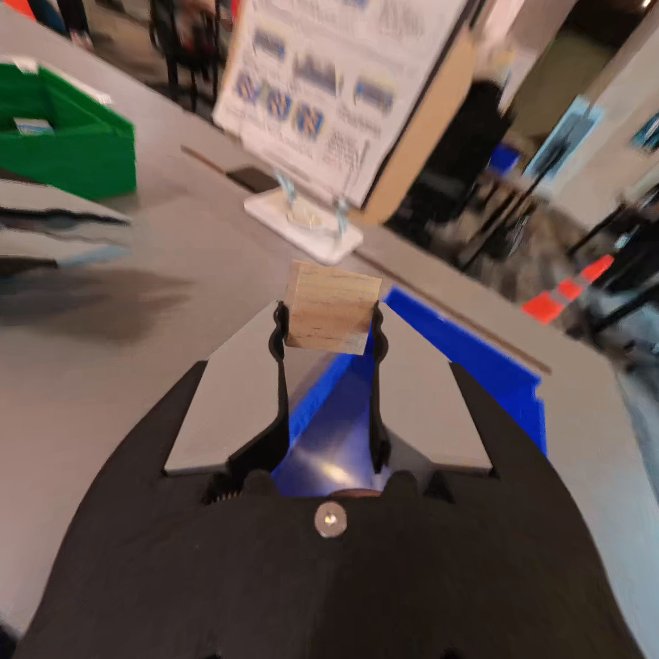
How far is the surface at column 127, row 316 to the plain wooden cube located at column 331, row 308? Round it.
Straight line: 12 in.

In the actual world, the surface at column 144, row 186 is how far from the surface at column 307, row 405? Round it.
Close to 20 in.

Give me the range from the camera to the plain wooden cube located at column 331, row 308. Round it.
Maybe 5 in.

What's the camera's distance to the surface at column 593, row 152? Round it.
Maybe 187 in.

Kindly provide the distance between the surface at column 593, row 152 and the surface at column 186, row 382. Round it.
Approximately 284 in.

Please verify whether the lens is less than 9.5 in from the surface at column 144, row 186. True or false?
false

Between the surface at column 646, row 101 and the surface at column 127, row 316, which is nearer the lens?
The surface at column 127, row 316, it seems.

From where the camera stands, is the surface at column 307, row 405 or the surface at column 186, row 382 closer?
The surface at column 186, row 382, I think.

